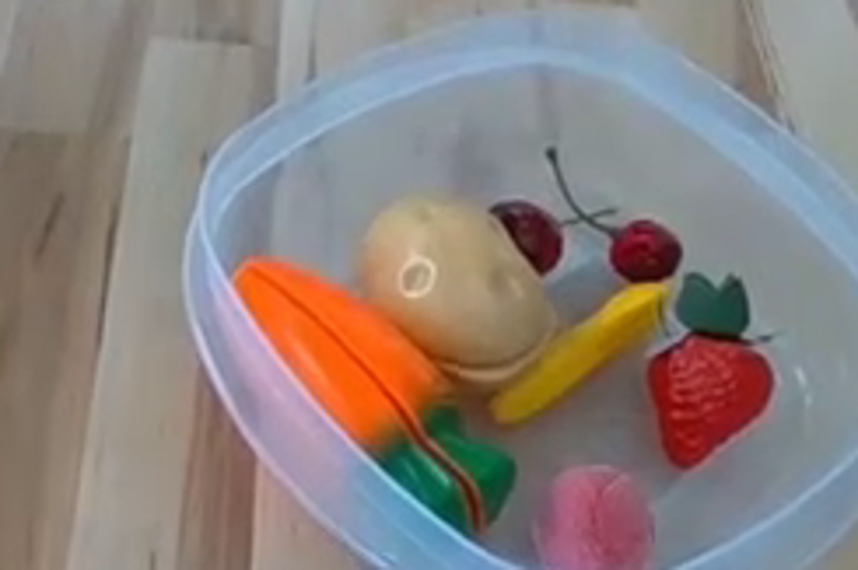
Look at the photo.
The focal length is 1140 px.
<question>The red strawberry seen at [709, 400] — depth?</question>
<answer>302 mm.</answer>
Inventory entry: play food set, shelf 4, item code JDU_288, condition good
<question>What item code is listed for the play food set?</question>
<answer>JDU_288</answer>
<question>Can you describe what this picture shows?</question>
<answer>A clear plastic container on a wooden surface holds toy-like produce, including a carrot, a banana, a strawberry, two cherries, a beige potato-like item and a round pink item.</answer>
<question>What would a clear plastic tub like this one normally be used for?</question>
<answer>Holding or storing things</answer>
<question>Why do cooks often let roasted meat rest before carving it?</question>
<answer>Resting helps the meat keep its juices when it is cut.</answer>
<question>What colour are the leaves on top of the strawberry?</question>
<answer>Dark green</answer>
